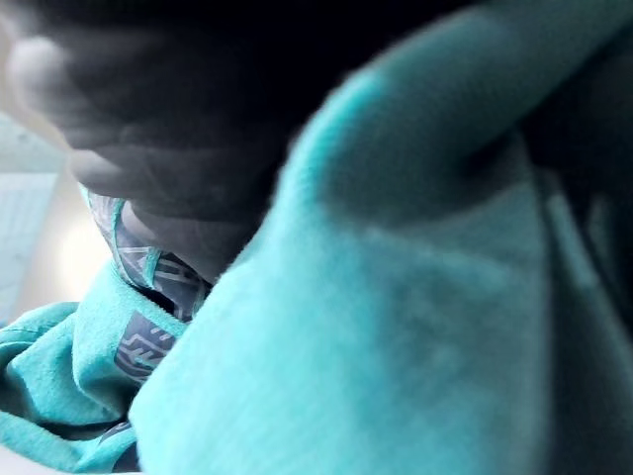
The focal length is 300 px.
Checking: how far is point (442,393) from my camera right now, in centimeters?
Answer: The depth is 4.2 centimeters.
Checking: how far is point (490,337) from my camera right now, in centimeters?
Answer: The depth is 4.5 centimeters.
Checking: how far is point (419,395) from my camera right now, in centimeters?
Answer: The depth is 4.2 centimeters.
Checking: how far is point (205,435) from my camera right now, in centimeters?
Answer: The depth is 4.8 centimeters.
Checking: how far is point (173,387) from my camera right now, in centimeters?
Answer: The depth is 5.5 centimeters.
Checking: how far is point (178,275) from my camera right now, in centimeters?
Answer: The depth is 7.8 centimeters.
